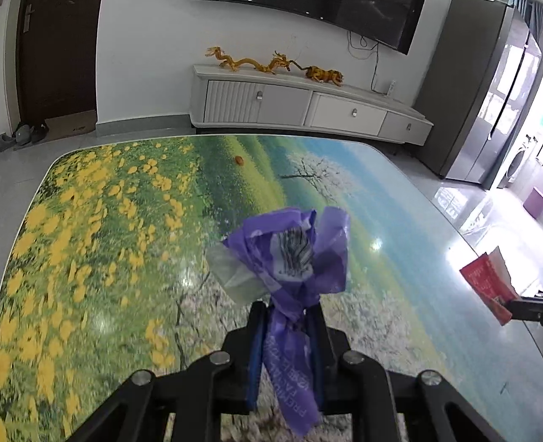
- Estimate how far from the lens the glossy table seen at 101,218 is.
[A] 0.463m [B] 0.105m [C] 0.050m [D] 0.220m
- [D]
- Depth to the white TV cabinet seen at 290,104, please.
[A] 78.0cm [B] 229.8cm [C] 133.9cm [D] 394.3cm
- [C]
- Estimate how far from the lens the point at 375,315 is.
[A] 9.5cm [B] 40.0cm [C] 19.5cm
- [C]
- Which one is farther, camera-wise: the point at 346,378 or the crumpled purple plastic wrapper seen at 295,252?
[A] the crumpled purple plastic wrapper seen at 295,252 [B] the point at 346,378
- [A]
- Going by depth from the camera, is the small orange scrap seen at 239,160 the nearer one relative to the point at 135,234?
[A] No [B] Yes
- [A]
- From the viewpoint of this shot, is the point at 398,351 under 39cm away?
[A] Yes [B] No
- [A]
